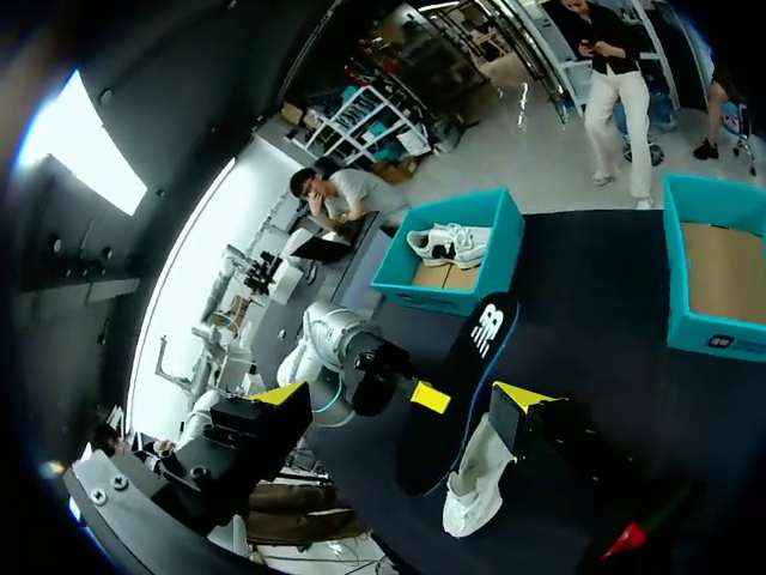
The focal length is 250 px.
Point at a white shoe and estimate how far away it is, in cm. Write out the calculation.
Pixel: (456, 244)
Endpoints: (447, 263), (450, 224)
Apparent size = √((450 - 447)² + (263 - 224)²) = 39 px
True size ≈ 11.2 cm
Depth = focal length × true size / apparent size = 250 × 11.2 / 39 = 71.8 cm
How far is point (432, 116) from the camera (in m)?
2.689
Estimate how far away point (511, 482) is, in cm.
35.0
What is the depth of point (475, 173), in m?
2.321
